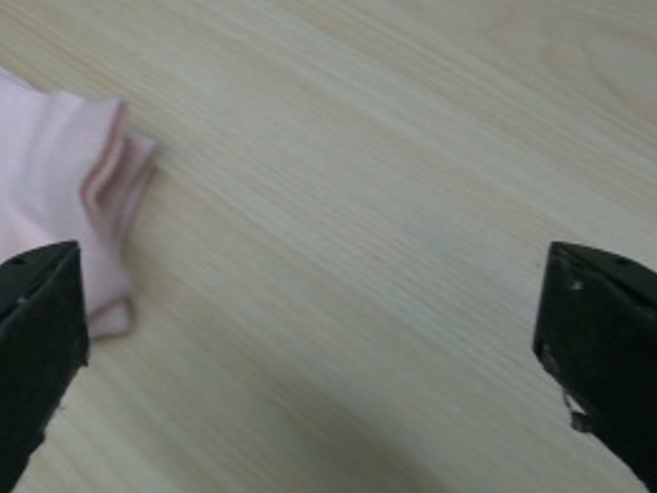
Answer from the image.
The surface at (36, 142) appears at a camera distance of 17.8 cm.
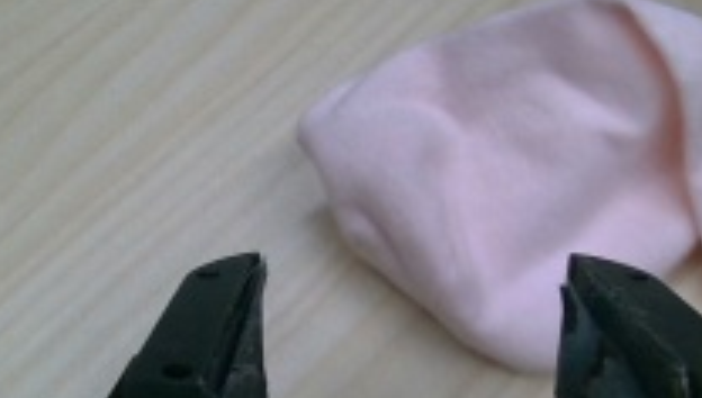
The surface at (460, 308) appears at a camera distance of 15.9 cm.
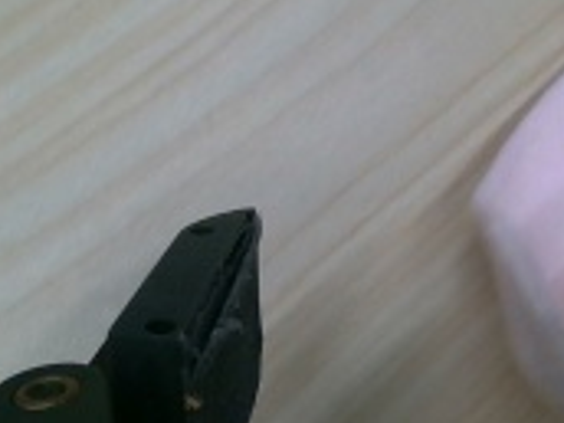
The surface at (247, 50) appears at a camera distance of 14.2 cm.
